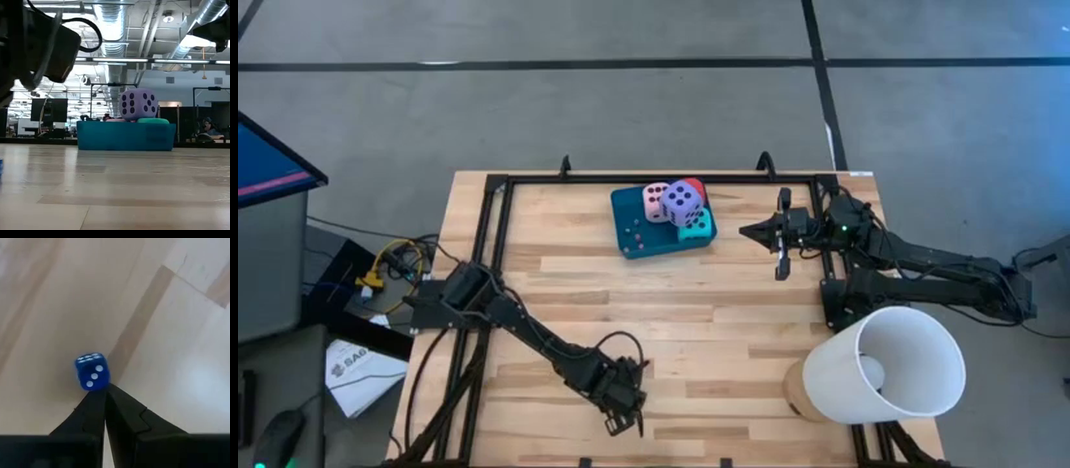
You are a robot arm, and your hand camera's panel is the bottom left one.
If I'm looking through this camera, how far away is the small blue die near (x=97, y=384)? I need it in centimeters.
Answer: 10 centimeters.
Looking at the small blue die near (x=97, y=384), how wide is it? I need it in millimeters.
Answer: 14 millimeters.
